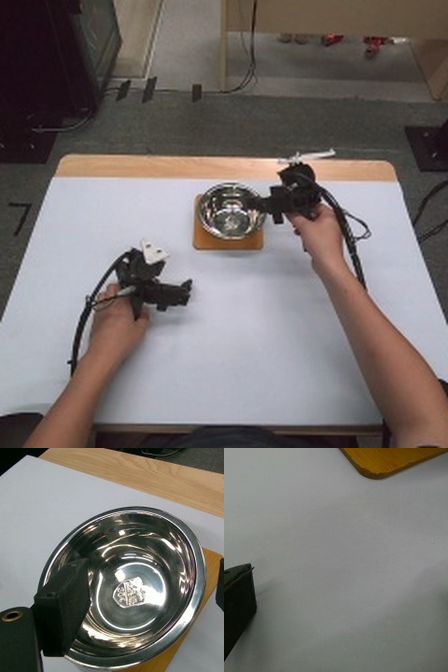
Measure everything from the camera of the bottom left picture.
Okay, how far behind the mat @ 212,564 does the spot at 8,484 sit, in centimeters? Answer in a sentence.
The spot at 8,484 is farther from the camera than the mat @ 212,564 by 24.1 centimetres.

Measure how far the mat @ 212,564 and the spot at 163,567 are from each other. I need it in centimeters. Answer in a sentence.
Between the mat @ 212,564 and the spot at 163,567, the distance is 4.6 centimetres.

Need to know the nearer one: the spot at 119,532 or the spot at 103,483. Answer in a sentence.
In this photo, of the spot at 119,532 and the spot at 103,483, the one closer to the camera is the spot at 119,532.

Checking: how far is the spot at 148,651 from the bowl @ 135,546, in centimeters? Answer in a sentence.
The actual distance between the spot at 148,651 and the bowl @ 135,546 is close to 10.6 centimetres.

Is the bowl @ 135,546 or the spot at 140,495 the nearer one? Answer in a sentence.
From the camera's viewpoint, the closer of the bowl @ 135,546 and the spot at 140,495 is the bowl @ 135,546.

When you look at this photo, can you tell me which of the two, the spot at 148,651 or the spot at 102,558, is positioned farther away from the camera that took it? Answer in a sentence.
Checking the spot at 148,651 against the spot at 102,558, the farther from the camera turns out to be the spot at 102,558.

